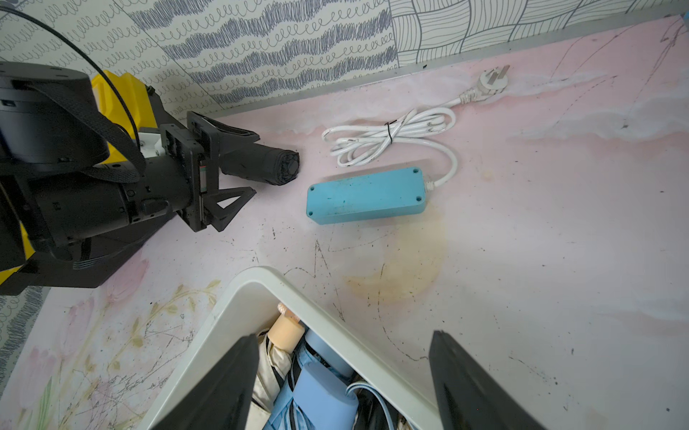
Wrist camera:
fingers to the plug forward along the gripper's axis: 28.4 cm
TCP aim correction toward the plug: Right: 19.1 cm, up: 8.5 cm
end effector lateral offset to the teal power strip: Right: 5.2 cm
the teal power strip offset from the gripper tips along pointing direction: 22.1 cm
